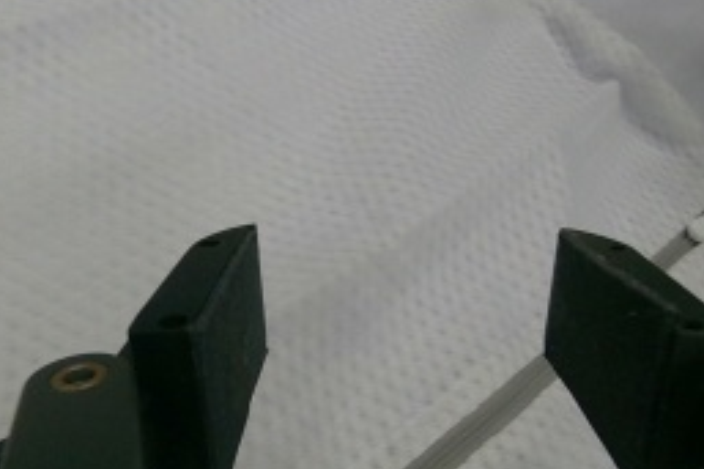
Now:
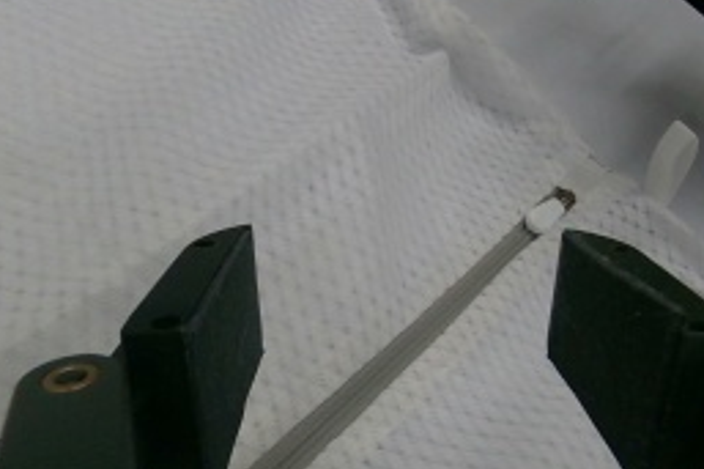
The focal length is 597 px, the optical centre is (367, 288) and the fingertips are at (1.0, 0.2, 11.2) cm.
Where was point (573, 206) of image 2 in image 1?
out of view
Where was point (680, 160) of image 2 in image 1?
out of view
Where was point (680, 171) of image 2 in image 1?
out of view
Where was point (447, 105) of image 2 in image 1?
[616, 127]
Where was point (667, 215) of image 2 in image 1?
out of view
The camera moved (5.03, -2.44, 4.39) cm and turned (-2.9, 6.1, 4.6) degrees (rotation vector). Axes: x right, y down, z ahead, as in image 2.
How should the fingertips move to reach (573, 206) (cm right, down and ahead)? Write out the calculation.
Same point in image 1: out of view, so can't triangulate
Depth by eye ≈ 24.5 cm
Right of the camera = (x - centre x) × depth / focal length = (573 - 367) × 24.5 / 597 = 8.5 cm
Down from the camera = (y - centre y) × depth / focal length = (206 - 288) × 24.5 / 597 = -3.4 cm
Offset = (right, down, depth) - fingertips = (8.5, -3.4, 24.5) - (1.0, 0.2, 11.2) = (7.5, -3.6, 13.3) cm
Would closing now pinch that exact spot? no
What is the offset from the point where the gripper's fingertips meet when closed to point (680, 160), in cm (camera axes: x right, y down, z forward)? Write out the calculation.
Same point in image 1: out of view, so can't triangulate
Depth by eye ≈ 23.0 cm
Right of the camera ≈ 12.2 cm
Down from the camera ≈ -5.0 cm
Offset = (right, down, depth) - fingertips = (12.2, -5.0, 23.0) - (1.0, 0.2, 11.2) = (11.2, -5.2, 11.8) cm
Would closing now pinch that exact spot? no
